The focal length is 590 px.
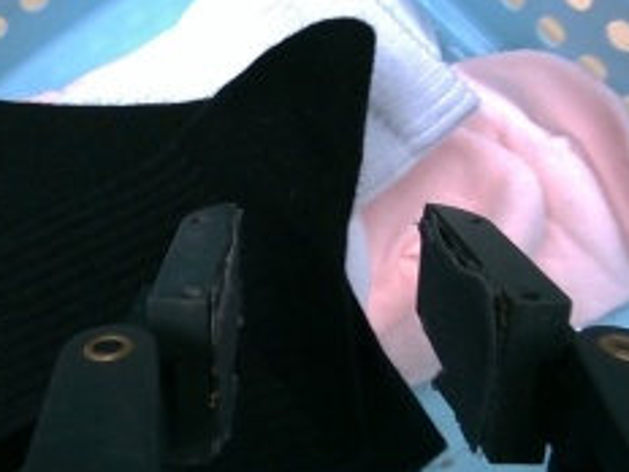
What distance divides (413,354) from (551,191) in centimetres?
5.5

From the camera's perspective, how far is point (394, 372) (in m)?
0.14

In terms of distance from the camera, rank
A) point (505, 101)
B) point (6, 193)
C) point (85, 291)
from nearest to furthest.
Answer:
point (85, 291) → point (6, 193) → point (505, 101)

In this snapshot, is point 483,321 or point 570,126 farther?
point 570,126

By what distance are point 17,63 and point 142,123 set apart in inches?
2.52

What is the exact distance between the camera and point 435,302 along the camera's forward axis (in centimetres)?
9.6

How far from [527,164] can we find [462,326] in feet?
0.27

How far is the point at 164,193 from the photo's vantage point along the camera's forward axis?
0.12 metres

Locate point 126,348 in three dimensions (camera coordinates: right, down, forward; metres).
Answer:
(-0.022, 0.013, 0.069)

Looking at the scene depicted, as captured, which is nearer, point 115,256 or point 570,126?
point 115,256

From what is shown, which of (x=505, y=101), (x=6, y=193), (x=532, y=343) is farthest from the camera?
(x=505, y=101)

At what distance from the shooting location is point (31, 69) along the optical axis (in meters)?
0.18

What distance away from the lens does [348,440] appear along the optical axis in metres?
0.13

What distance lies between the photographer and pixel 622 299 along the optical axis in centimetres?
15.8

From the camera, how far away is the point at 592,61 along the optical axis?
15.5cm

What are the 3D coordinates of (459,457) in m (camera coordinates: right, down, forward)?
(0.037, 0.057, 0.156)

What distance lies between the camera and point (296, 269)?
0.12 m

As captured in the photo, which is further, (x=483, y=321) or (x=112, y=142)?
(x=112, y=142)

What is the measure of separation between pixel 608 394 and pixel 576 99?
4.55 inches

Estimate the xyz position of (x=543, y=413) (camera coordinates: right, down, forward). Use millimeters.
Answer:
(29, 22, 77)

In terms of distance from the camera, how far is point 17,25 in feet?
0.55

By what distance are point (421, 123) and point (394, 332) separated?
0.170ft
